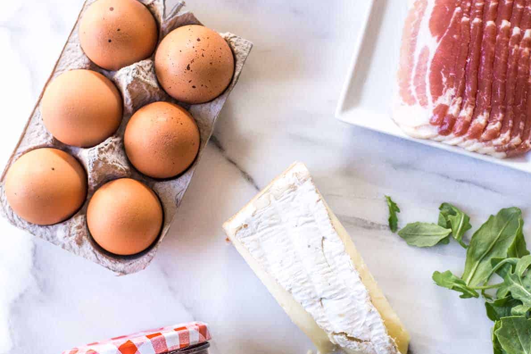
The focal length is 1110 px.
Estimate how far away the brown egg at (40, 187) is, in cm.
62.6
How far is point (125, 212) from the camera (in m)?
0.629
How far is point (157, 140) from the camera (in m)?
0.633
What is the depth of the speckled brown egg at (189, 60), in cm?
63.4
